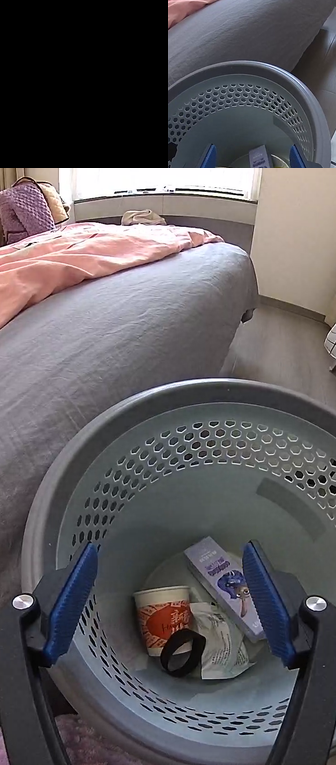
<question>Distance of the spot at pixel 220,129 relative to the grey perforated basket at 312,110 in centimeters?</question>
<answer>22.4 cm.</answer>
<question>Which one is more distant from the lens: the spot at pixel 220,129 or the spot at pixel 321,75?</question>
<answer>The spot at pixel 321,75.</answer>
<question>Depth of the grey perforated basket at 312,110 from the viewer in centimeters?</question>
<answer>16.6 cm.</answer>
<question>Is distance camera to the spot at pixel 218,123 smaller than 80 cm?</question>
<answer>Yep.</answer>
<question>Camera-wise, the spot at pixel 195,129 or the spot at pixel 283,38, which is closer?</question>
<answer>The spot at pixel 195,129.</answer>
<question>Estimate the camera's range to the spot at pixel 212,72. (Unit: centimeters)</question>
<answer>26.8 cm.</answer>
